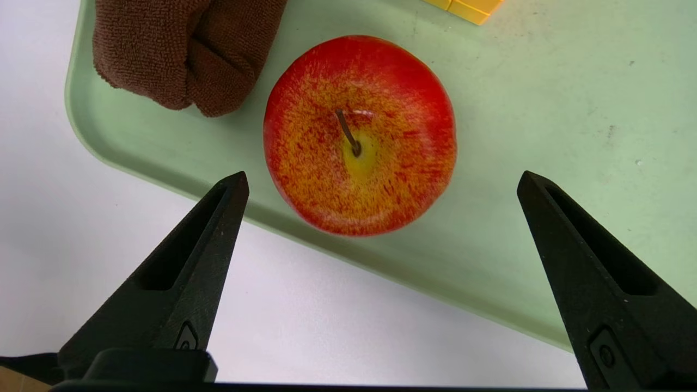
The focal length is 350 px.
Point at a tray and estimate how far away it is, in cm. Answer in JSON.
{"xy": [569, 77], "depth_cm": 17.2}
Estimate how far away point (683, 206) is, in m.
0.178
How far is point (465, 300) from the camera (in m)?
0.200
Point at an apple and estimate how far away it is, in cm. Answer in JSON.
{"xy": [361, 145], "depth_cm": 12.8}
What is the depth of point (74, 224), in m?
0.217
